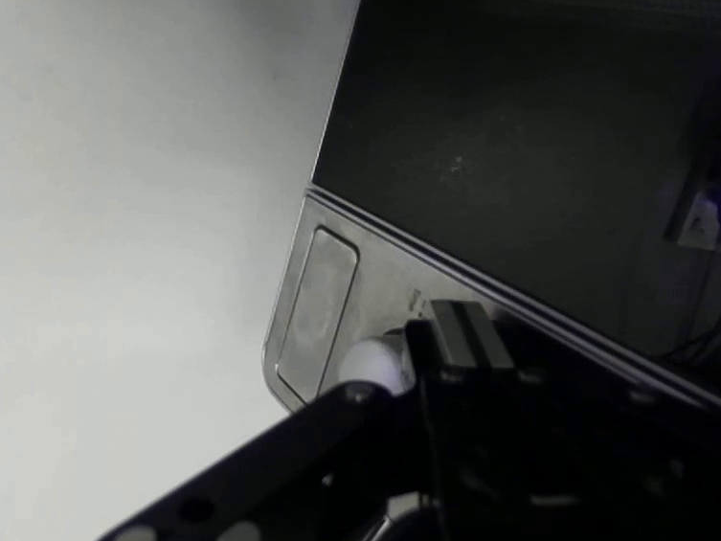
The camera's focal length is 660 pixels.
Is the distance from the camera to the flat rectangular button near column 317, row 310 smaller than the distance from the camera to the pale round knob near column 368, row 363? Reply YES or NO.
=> NO
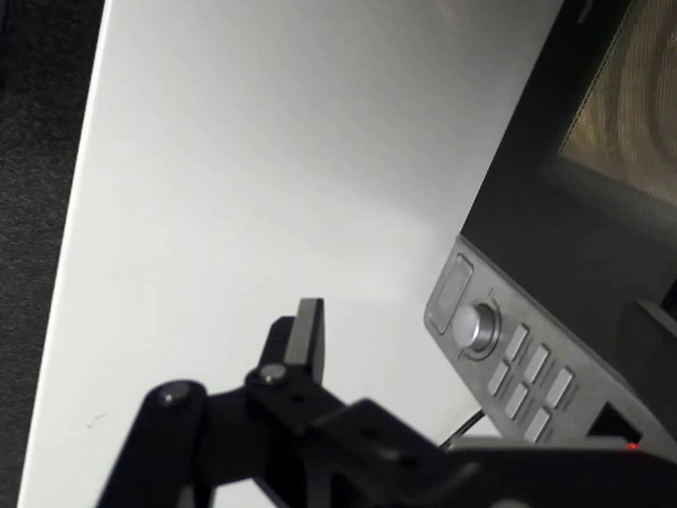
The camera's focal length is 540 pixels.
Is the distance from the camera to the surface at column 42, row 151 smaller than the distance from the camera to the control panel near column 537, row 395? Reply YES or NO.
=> NO
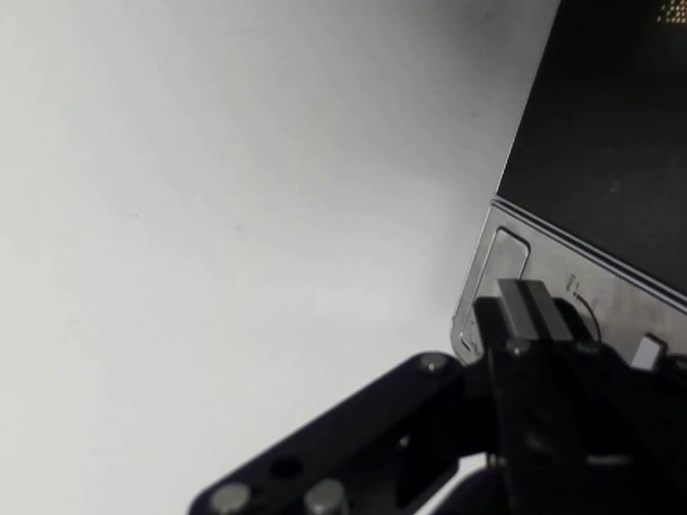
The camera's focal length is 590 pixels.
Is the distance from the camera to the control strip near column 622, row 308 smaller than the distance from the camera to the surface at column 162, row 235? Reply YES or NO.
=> YES
